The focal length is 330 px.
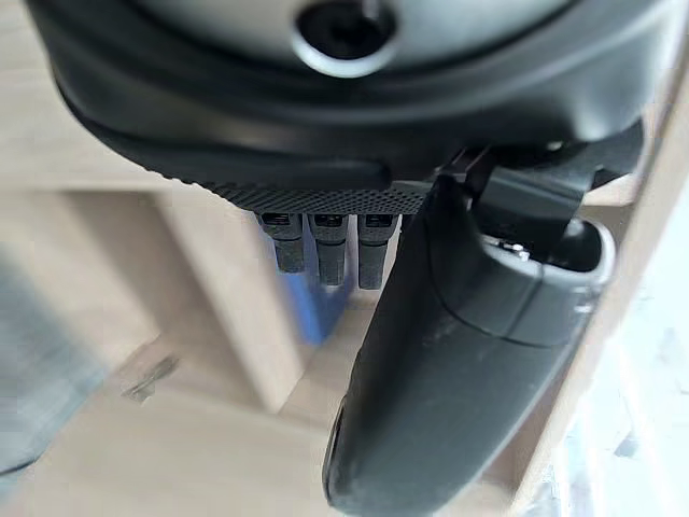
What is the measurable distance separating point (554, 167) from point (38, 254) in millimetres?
724

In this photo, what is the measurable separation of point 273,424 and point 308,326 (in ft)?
0.527

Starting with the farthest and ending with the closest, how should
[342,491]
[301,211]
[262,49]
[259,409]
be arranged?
[259,409]
[301,211]
[342,491]
[262,49]

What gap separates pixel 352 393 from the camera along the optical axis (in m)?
0.082

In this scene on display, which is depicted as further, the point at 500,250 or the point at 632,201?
the point at 632,201

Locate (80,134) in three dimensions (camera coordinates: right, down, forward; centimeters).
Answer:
(-25.1, -12.3, 29.0)

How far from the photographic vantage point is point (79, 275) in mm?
571

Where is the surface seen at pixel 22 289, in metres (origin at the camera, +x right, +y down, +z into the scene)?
(-0.562, 0.030, 0.536)

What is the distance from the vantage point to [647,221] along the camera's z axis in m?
0.200

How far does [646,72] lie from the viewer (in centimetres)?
4.4

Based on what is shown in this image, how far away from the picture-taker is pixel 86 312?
0.594 metres

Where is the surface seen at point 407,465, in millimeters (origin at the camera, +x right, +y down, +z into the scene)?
(11, 45, 75)

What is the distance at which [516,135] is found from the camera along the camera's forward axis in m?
0.052

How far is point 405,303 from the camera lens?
0.064m

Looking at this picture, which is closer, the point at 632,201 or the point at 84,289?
the point at 632,201

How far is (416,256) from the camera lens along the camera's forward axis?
0.205 feet

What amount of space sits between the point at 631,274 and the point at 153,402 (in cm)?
69.4

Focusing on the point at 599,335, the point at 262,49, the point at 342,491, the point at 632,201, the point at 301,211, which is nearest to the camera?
the point at 262,49

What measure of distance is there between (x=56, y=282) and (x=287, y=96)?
71.3cm

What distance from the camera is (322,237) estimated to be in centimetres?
14.8

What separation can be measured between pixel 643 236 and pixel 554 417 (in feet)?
0.703

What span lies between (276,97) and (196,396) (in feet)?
2.088
